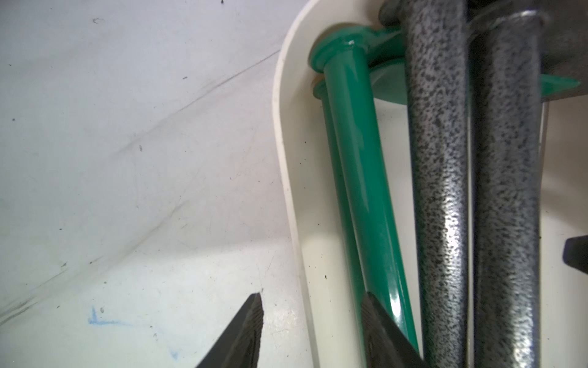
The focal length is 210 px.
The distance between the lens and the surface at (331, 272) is 15.3 centimetres.
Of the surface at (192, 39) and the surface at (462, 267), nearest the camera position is the surface at (462, 267).
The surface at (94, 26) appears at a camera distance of 12.8 centimetres.
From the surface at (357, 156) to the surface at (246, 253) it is 10.0 centimetres.
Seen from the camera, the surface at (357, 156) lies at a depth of 9.9 centimetres.
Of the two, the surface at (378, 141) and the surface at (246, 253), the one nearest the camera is the surface at (378, 141).
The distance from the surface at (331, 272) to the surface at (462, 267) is 8.5 centimetres.
